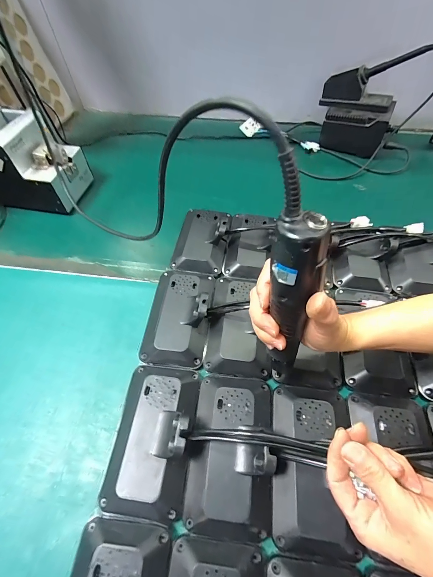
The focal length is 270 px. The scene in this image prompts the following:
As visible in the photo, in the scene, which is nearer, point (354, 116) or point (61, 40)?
point (354, 116)

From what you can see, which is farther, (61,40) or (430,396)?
(61,40)

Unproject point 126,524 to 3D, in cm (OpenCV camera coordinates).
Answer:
(-9.3, 24.2, 27.8)

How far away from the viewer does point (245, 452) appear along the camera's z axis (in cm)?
29.8

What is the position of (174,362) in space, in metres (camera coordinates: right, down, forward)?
(-0.057, 0.101, 0.372)

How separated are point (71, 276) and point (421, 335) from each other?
504 millimetres

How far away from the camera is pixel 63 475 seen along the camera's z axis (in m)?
0.312

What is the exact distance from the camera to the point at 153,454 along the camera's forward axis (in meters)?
0.301

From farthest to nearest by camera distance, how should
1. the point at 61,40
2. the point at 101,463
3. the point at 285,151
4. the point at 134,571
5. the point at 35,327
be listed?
the point at 61,40, the point at 35,327, the point at 101,463, the point at 134,571, the point at 285,151

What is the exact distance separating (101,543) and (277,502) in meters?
0.179

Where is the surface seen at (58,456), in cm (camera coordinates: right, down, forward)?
(-19.0, 20.2, 32.5)

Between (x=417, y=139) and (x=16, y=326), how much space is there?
39.22 inches

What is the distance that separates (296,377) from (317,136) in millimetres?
707

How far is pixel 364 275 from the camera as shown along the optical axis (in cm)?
44.2

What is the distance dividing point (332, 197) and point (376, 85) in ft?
0.877

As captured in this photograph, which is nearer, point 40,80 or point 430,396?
point 430,396

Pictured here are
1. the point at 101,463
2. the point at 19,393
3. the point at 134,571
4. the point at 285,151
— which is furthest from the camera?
the point at 19,393

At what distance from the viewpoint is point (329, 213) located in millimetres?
642

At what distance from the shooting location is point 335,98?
63.9cm

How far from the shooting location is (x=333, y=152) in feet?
2.241

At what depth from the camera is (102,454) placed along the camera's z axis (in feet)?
1.061

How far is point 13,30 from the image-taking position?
2.087ft

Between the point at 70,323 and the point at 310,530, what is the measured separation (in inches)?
15.65
